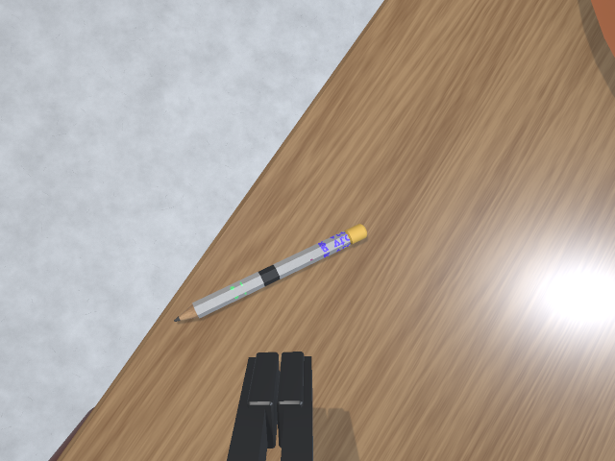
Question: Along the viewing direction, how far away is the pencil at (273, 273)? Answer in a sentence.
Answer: The camera is separated from the pencil at (273, 273) by 22 cm.

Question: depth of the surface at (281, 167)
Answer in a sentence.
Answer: The distance between the lens and the surface at (281, 167) is 23 cm.

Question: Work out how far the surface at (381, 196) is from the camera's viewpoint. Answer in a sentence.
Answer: The distance between the camera and the surface at (381, 196) comes out to 24 cm.

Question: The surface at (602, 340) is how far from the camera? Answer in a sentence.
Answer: Looking through the camera, the surface at (602, 340) is about 26 cm away.

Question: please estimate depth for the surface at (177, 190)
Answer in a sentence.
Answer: The distance from the camera to the surface at (177, 190) is 101 cm.

